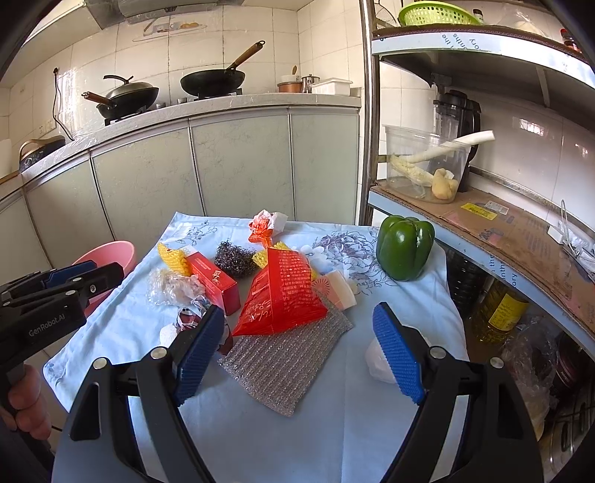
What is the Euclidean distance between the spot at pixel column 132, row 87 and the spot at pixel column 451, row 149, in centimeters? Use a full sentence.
The distance separating the spot at pixel column 132, row 87 and the spot at pixel column 451, row 149 is roughly 118 centimeters.
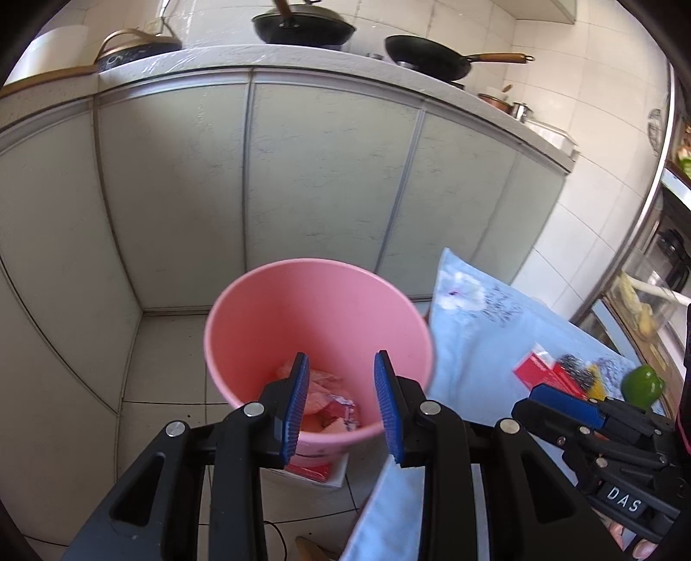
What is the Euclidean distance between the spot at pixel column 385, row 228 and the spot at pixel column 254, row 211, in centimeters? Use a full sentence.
The distance separating the spot at pixel column 385, row 228 and the spot at pixel column 254, row 211 is roughly 36 centimeters.
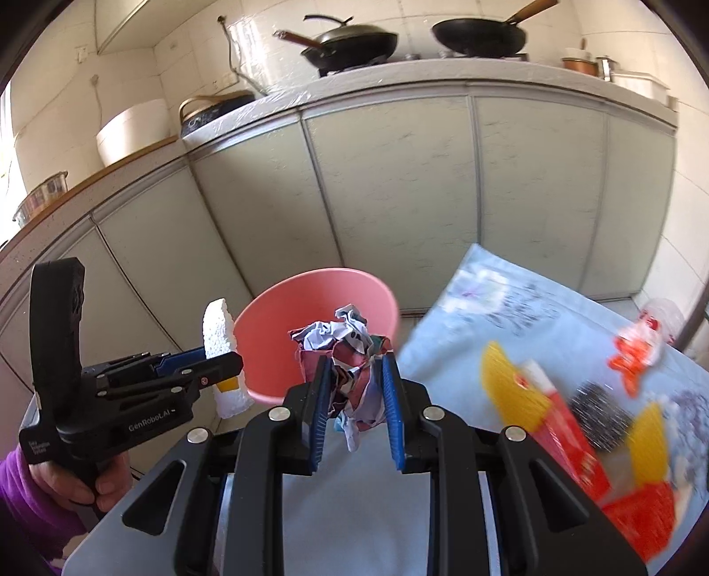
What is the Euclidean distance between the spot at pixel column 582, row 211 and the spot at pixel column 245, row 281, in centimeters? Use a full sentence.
The distance separating the spot at pixel column 582, row 211 and the spot at pixel column 245, row 281 is roughly 112 centimeters.
